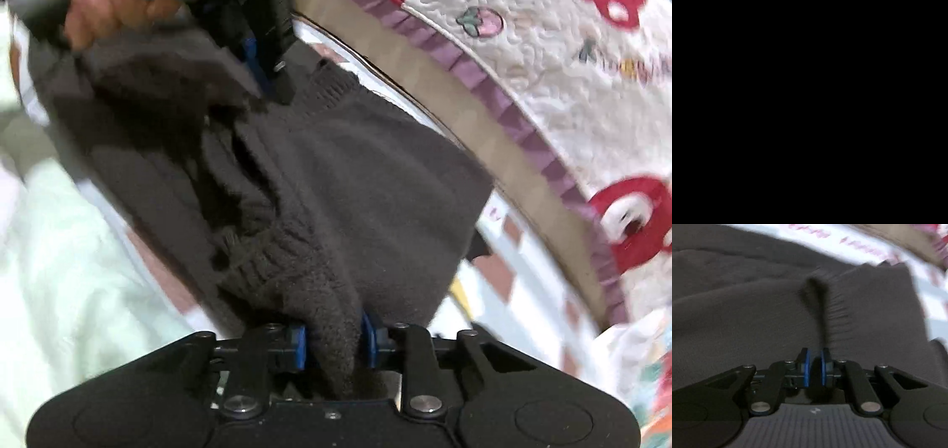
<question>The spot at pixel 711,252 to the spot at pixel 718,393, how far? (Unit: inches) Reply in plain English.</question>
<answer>Somewhere around 7.5 in.</answer>
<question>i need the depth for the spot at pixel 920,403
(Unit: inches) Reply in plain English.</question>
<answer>Approximately 2.4 in.</answer>
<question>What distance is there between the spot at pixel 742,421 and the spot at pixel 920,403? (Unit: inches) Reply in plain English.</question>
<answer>Just about 2.7 in.</answer>
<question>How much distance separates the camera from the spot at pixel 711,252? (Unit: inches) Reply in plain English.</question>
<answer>Approximately 7.4 in.</answer>
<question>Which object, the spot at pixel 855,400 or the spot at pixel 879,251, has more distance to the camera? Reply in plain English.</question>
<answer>The spot at pixel 879,251 is more distant.</answer>
